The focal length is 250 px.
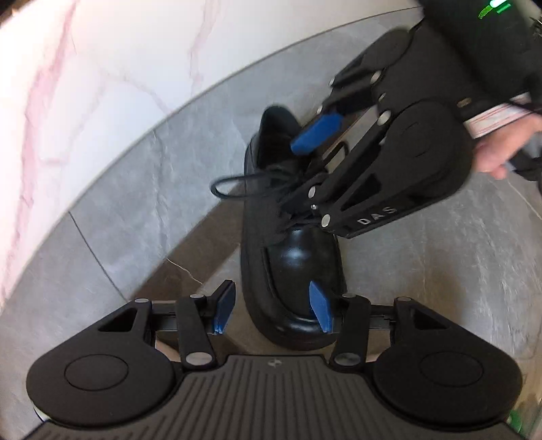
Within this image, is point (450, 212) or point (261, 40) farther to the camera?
point (261, 40)

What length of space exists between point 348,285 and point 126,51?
1.336 feet

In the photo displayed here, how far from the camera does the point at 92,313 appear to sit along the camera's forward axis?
0.735ft

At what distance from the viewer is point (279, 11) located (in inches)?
15.22

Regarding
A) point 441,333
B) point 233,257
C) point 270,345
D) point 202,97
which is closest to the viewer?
point 441,333

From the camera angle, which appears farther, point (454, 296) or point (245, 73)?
point (245, 73)

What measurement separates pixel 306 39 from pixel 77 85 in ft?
1.596

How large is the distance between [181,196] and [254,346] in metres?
0.187

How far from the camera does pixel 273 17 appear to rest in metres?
0.390

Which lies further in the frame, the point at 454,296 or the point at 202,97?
the point at 202,97

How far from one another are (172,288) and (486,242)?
0.400m

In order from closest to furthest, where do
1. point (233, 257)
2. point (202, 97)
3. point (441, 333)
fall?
point (441, 333) < point (233, 257) < point (202, 97)

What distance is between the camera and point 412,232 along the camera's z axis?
264mm

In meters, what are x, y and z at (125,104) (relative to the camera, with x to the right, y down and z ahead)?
(-0.222, -0.180, 0.301)

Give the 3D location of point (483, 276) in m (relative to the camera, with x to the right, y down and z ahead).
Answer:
(0.275, 0.068, 0.241)

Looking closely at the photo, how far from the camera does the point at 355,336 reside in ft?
0.230

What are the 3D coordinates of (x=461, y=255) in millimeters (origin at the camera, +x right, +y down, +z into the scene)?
(234, 38, 251)

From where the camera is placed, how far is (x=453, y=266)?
0.246m

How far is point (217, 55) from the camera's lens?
374 mm

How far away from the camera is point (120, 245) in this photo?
260 mm

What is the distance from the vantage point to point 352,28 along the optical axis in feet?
1.720

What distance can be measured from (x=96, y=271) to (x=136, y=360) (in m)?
0.260

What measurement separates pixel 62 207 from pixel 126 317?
347 mm
